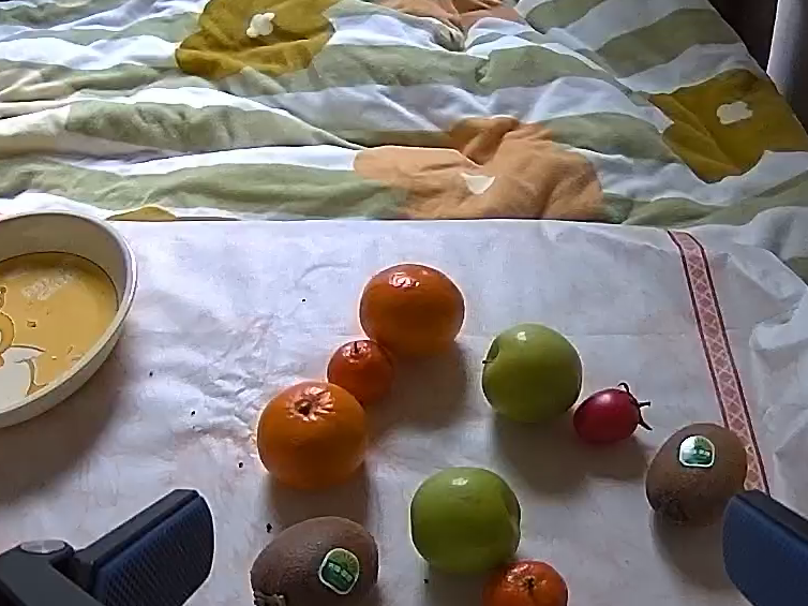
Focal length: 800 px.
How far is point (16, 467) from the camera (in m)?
0.410
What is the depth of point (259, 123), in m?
0.986
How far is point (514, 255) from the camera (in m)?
0.554
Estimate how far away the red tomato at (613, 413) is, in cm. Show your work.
Actual size ≈ 3.9 cm
Edge pixels: (577, 435), (639, 399)
Apparent size = √((639 - 577)² + (435 - 399)²) = 72 px
Distance = focal length × actual size / apparent size = 800 × 3.9 / 72 = 43.3 cm
